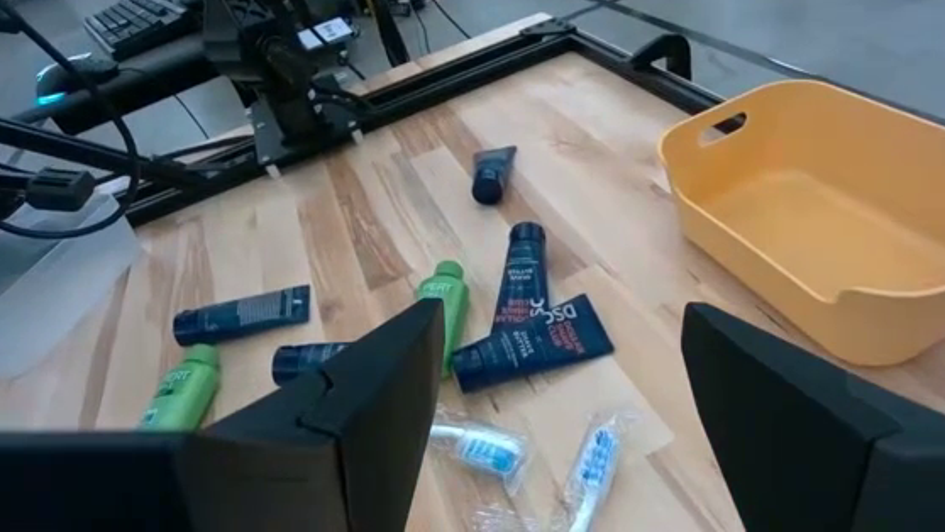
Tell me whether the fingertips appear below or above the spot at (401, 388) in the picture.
Above.
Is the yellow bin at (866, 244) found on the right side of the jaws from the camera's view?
Yes.
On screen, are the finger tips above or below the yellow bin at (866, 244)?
Below.
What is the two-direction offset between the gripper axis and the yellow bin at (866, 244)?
236 mm right; 89 mm down.
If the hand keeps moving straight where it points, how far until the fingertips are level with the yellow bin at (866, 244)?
~259 mm.
